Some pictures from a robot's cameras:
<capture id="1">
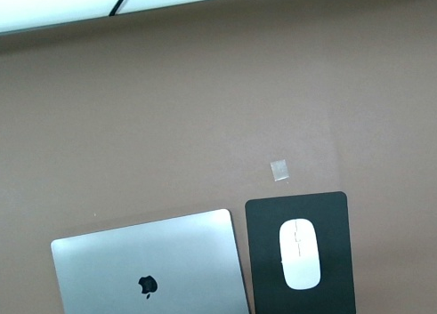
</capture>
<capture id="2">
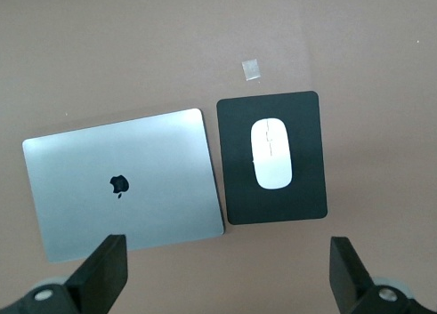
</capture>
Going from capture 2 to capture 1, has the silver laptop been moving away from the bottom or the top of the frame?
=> The top
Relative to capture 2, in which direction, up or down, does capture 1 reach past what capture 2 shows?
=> Up
